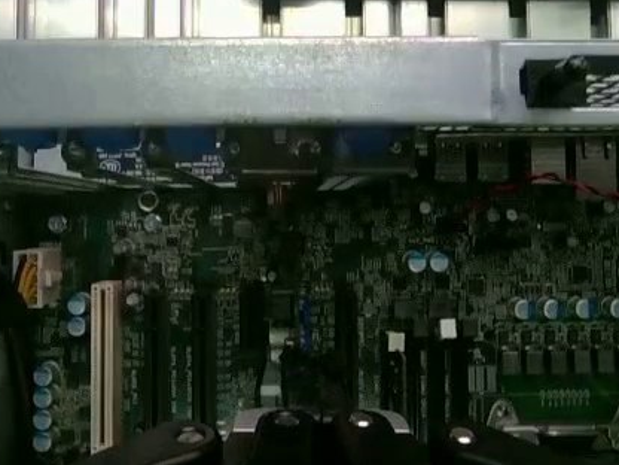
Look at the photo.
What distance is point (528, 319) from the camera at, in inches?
10.3 in.
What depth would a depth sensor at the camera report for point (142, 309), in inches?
10.0 in.
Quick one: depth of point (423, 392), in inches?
10.2 in.
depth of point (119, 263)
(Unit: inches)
10.0 in.
